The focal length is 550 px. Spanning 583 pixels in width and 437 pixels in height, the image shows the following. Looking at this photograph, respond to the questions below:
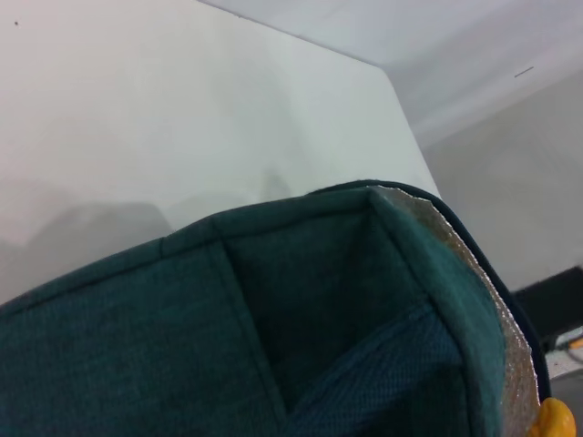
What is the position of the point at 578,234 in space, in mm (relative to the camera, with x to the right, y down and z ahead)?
(814, 36, 1559)

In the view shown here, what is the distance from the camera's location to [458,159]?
64.32 inches

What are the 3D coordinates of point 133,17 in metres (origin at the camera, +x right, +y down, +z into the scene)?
(-0.115, -0.155, 0.425)

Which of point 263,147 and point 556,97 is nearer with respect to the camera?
point 263,147

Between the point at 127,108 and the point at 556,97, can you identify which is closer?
the point at 127,108

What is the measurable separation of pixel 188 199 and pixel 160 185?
25 millimetres

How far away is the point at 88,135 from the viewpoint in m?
0.35

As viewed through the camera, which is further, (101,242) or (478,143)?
(478,143)

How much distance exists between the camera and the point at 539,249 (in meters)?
1.61

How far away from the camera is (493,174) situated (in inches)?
63.12

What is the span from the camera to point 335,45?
0.70 meters

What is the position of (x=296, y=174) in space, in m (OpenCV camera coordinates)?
(0.010, -0.046, 0.534)

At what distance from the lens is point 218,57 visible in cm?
49.8

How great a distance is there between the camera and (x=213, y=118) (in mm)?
459

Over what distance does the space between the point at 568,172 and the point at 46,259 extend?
153.5 centimetres

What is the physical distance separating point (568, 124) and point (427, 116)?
50.0 cm

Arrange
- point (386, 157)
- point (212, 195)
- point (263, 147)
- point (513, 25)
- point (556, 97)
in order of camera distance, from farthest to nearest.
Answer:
point (556, 97) > point (513, 25) > point (386, 157) > point (263, 147) > point (212, 195)

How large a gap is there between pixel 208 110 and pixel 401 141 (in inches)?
15.95

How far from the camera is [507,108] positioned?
5.058 feet

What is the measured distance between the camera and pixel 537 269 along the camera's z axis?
63.89 inches

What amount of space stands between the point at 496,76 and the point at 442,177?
54.2 centimetres

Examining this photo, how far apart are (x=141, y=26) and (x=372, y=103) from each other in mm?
400

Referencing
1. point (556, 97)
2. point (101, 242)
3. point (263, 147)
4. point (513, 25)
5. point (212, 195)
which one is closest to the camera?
point (101, 242)
